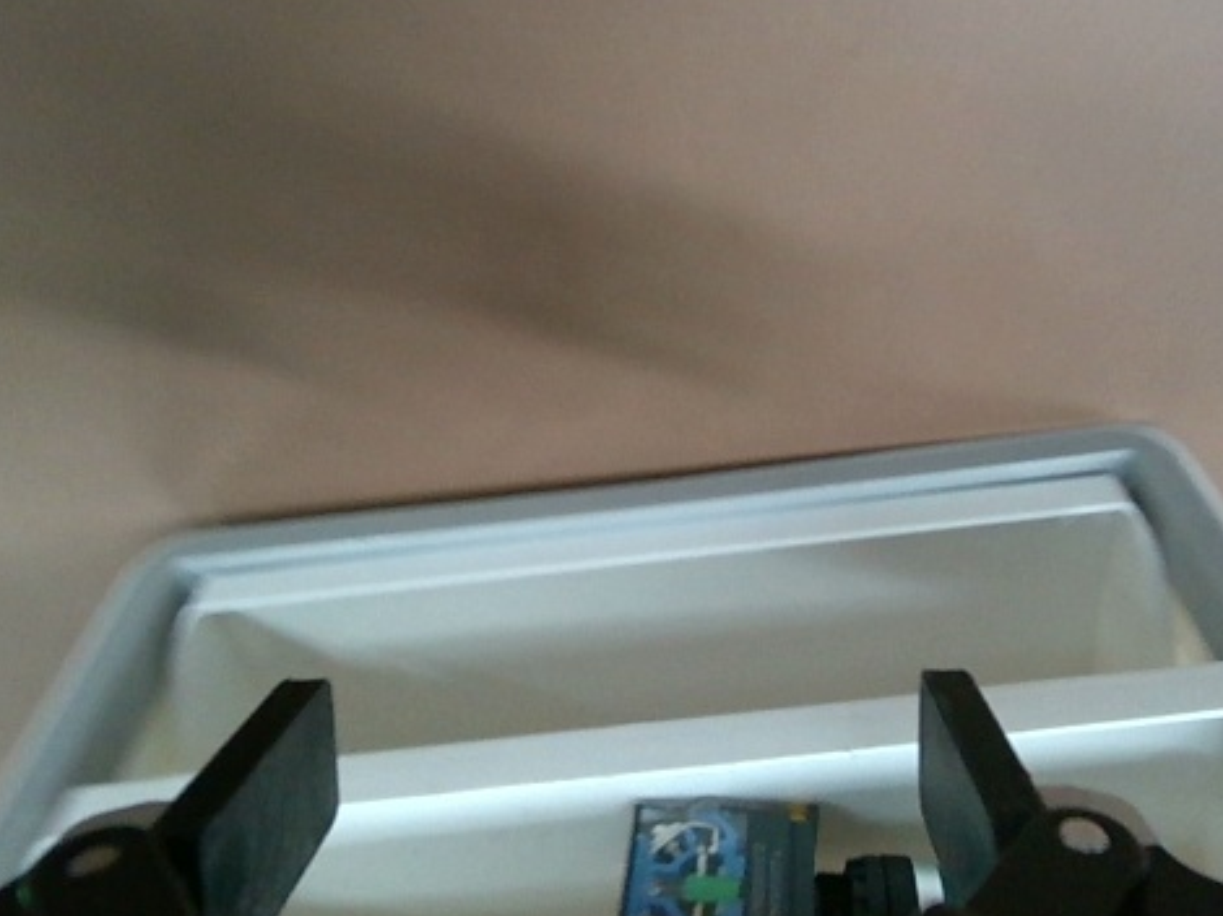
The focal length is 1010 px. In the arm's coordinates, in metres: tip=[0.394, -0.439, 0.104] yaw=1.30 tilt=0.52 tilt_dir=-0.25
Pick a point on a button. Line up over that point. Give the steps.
Button: pixel (714, 865)
Where the gripper would land: (644, 316)
Error right in the image ≈ 0.013 m
Error up in the image ≈ -0.070 m
Image right, in the arm's axes = (cos(yaw), sin(yaw)) = (cos(1.30), sin(1.30)) = (0.267, 0.964)
Image up, in the arm's axes = (-sin(yaw), cos(yaw)) = (-0.964, 0.267)
Move = error right * image right + error up * image up = 0.013 * (0.267, 0.964) + (-0.070) * (-0.964, 0.267) = (0.071, -0.006) m
Target = tip + move = (0.394, -0.439) + (0.071, -0.006) = (0.465, -0.445) m
Length of the move = sqrt(0.071^2 + (-0.006)^2) = 0.071 m
Lined up already (within 0.02 m)? 0.071 >= 0.02, so no
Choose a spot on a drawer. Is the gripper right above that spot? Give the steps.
Drawer: pixel (1208, 542)
Where the gripper would land: (644, 316)
Error right in the image ≈ 0.133 m
Error up in the image ≈ -0.037 m
Image right, in the arm's axes = (cos(yaw), sin(yaw)) = (cos(1.30), sin(1.30)) = (0.267, 0.964)
Image up, in the arm's axes = (-sin(yaw), cos(yaw)) = (-0.964, 0.267)
Move = error right * image right + error up * image up = 0.133 * (0.267, 0.964) + (-0.037) * (-0.964, 0.267) = (0.071, 0.118) m
Target = tip + move = (0.394, -0.439) + (0.071, 0.118) = (0.465, -0.321) m
Length of the move = sqrt(0.071^2 + 0.118^2) = 0.138 m
Lined up (within 0.02 m)? 0.138 >= 0.02, so no
